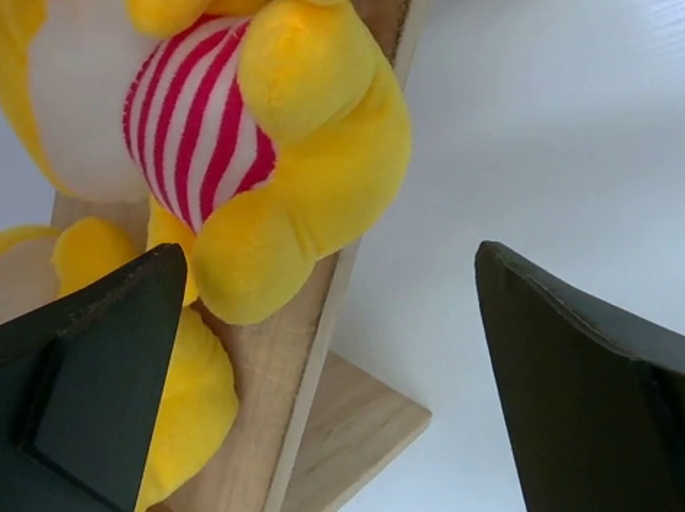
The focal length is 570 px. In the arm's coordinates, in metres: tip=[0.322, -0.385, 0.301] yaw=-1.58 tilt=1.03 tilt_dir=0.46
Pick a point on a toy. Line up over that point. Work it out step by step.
Toy: pixel (261, 123)
Spot straight below the gripper: (586, 212)
Offset right in the image ≈ -0.014 m
Offset up in the image ≈ 0.036 m
Image right, in the arm's axes = (cos(yaw), sin(yaw)) = (cos(-1.58), sin(-1.58)) = (-0.009, -1.000)
Image up, in the arm's axes = (-sin(yaw), cos(yaw)) = (1.000, -0.009)
Move = offset right × image right + offset up × image up = -0.014 × (-0.009, -1.000) + 0.036 × (1.000, -0.009) = (0.036, 0.014) m
New position = tip + move = (0.322, -0.385) + (0.036, 0.014) = (0.358, -0.371) m
Length of the move = √(0.036² + 0.014²) = 0.039 m
Lined up already (within 0.02 m)? 0.039 ≥ 0.02, so no
